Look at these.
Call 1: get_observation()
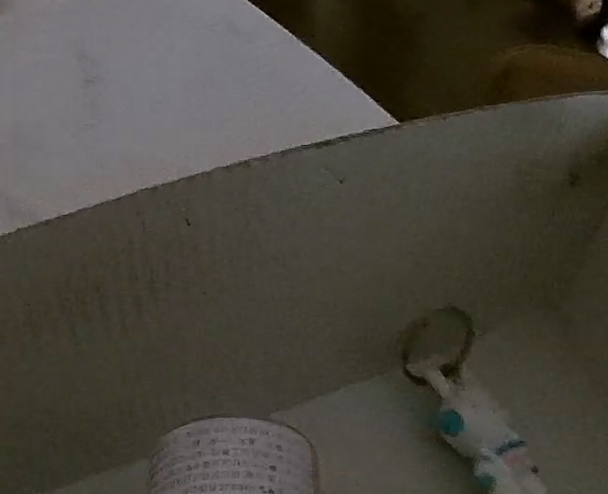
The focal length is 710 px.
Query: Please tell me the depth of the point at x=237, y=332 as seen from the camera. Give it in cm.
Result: 18.6 cm
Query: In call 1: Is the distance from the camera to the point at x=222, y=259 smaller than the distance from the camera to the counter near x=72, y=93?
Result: yep
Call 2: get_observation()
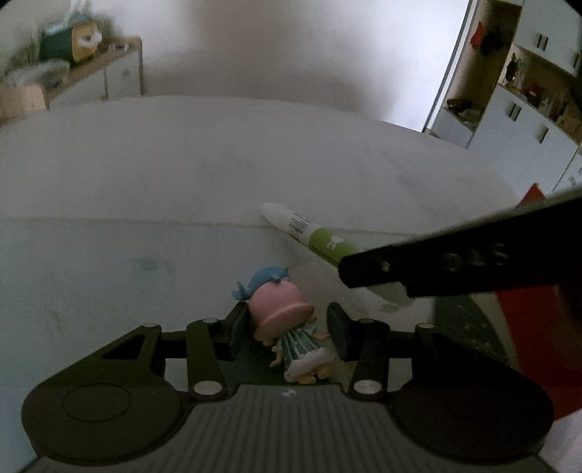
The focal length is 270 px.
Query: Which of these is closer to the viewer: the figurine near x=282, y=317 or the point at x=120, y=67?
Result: the figurine near x=282, y=317
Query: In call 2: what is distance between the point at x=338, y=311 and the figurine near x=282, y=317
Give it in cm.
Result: 2.8 cm
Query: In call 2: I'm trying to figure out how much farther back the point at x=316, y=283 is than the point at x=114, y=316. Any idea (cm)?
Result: 4.6 cm
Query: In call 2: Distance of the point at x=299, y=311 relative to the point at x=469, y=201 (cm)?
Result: 32.8 cm
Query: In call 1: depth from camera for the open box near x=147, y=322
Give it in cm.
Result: 16.8 cm
